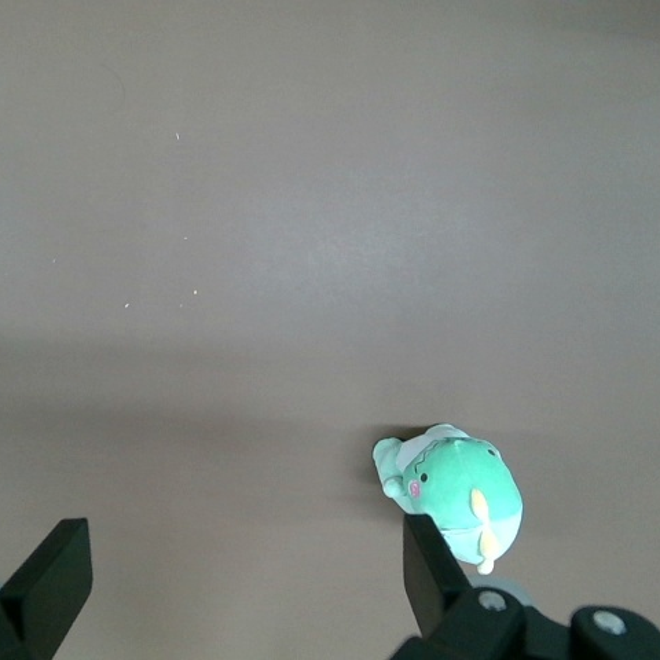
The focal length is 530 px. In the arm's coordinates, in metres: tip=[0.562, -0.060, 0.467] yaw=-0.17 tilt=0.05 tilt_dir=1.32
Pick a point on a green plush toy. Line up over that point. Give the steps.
Green plush toy: pixel (451, 492)
Spot straight below the gripper: (267, 355)
Error right in the picture ≈ 0.164 m
Error up in the picture ≈ -0.104 m
Picture right, in the arm's axes = (cos(yaw), sin(yaw)) = (cos(-0.17), sin(-0.17)) = (0.986, -0.169)
Picture up, in the arm's axes = (-sin(yaw), cos(yaw)) = (0.169, 0.986)
Move = error right · picture right + error up · picture up = 0.164 · (0.986, -0.169) + (-0.104) · (0.169, 0.986) = (0.144, -0.130) m
New position = tip + move = (0.562, -0.060) + (0.144, -0.130) = (0.706, -0.190) m
Length of the move = √(0.144² + (-0.130)²) = 0.194 m
Lined up already (within 0.02 m)? 0.194 ≥ 0.02, so no
